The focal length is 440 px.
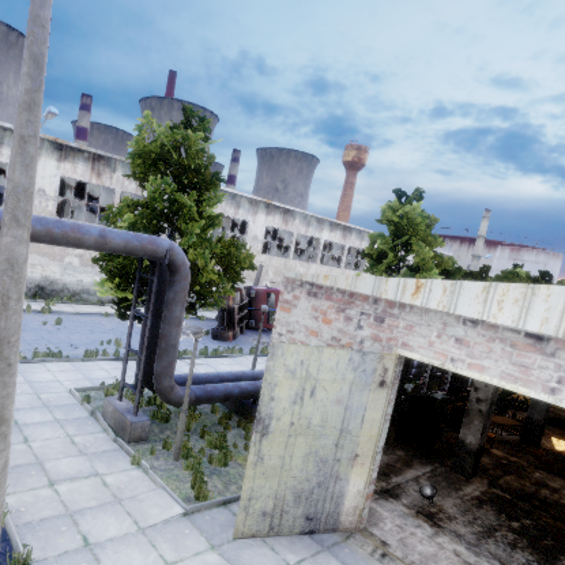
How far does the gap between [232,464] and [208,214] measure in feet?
25.6

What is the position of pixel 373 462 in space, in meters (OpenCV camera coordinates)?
(1.83, 3.73, 9.06)

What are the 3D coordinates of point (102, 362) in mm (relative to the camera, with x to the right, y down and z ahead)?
(-7307, 3277, 16709)

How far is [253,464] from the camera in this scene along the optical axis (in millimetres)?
7809

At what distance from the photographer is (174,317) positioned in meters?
11.2

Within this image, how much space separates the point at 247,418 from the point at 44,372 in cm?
736

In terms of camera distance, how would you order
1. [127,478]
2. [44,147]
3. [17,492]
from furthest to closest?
[44,147] → [127,478] → [17,492]

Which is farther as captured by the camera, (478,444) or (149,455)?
(478,444)

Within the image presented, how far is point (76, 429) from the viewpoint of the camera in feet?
35.5

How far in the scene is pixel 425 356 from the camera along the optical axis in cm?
856

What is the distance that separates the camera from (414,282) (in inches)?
338

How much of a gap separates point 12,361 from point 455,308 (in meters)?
7.21

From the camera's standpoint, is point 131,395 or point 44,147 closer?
point 131,395

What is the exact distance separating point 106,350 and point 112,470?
33.1ft

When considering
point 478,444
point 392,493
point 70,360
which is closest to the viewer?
point 392,493

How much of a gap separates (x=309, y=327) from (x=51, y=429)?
7172 mm

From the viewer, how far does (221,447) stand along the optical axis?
11312mm

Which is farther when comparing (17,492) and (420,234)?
(420,234)

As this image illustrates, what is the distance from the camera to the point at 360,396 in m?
8.61

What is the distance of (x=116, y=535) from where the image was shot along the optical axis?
24.0ft

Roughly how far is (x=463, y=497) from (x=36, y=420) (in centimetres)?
1156

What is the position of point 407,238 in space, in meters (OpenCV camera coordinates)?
(6.04, -2.06, 22.66)

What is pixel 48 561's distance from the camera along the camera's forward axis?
634cm
